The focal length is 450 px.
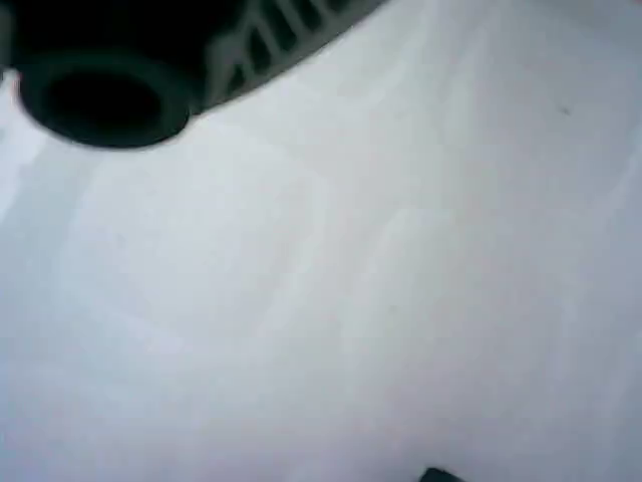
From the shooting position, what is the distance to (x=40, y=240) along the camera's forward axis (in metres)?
0.183

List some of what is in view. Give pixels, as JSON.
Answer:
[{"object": "black sleeve", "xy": [101, 101]}]
